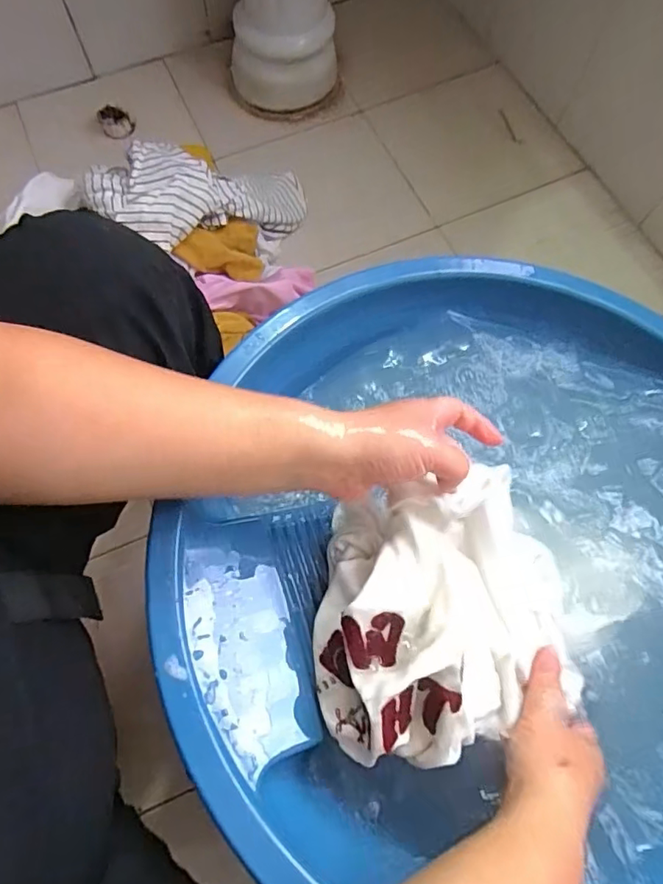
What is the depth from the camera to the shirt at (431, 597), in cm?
37.5
